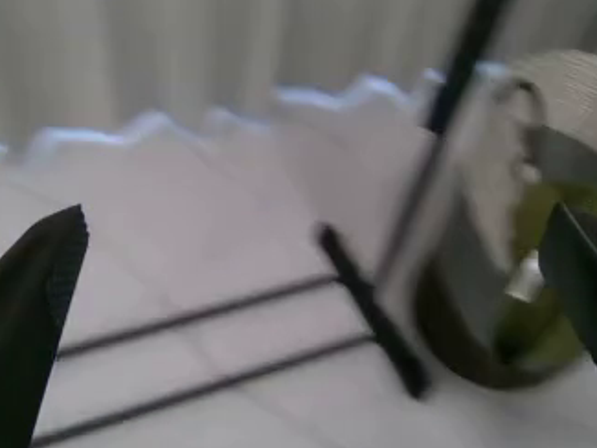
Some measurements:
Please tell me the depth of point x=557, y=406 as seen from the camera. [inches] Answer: Roughly 42.6 inches.
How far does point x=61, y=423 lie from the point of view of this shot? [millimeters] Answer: Roughly 920 millimeters.
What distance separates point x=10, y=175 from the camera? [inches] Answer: Roughly 49.2 inches.
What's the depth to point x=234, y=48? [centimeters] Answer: Roughly 132.8 centimeters.
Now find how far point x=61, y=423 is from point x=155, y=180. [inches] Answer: Roughly 22.5 inches.
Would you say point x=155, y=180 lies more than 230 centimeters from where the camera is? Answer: No.
